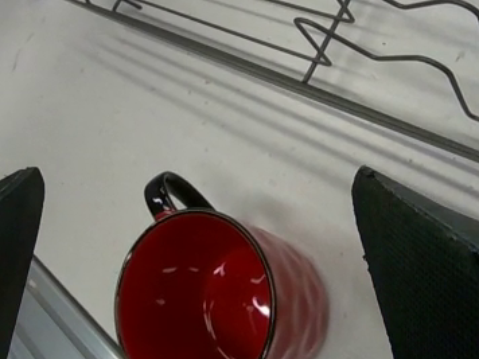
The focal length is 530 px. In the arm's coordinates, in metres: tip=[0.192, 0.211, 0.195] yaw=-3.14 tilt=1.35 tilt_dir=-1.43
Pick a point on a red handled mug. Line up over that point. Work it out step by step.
Red handled mug: at (222, 308)
Where the gripper would land: (370, 252)
Offset right in the image ≈ -0.082 m
Offset up in the image ≈ -0.027 m
Image right, in the arm's axes = (cos(yaw), sin(yaw)) = (cos(-3.14), sin(-3.14)) = (-1.000, -0.002)
Image up, in the arm's axes = (-sin(yaw), cos(yaw)) = (0.002, -1.000)
Move = offset right * image right + offset up * image up = -0.082 * (-1.000, -0.002) + (-0.027) * (0.002, -1.000) = (0.082, 0.027) m
Target = tip + move = (0.192, 0.211) + (0.082, 0.027) = (0.274, 0.238) m
Length of the move = sqrt(0.082^2 + 0.027^2) = 0.086 m
Lined up before the move (within 0.02 m)? 0.086 >= 0.02, so no
